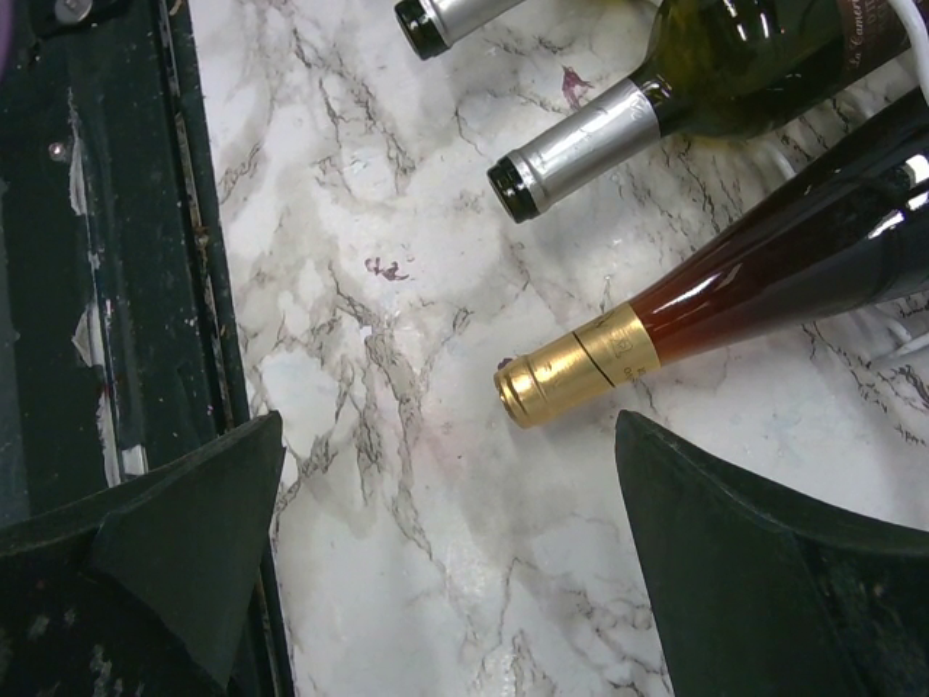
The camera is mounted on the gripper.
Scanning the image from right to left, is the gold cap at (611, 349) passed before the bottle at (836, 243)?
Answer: No
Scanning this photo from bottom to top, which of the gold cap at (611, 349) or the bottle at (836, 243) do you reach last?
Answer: The bottle
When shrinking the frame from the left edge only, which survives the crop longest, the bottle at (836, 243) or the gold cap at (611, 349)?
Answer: The bottle
